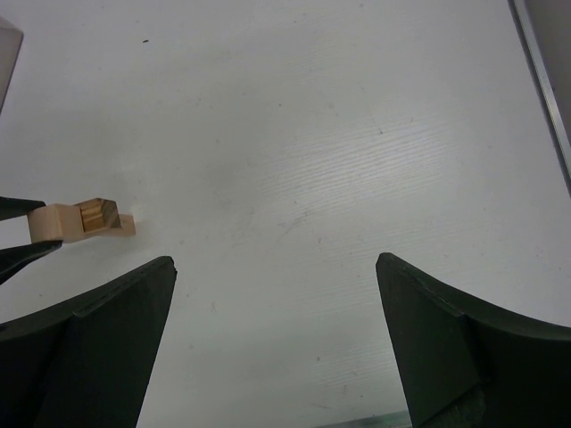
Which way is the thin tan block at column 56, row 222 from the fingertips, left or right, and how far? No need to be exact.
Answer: Roughly 19 centimetres to the left for the thin tan block at column 56, row 222.
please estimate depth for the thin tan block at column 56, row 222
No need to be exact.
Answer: Approximately 30 centimetres.
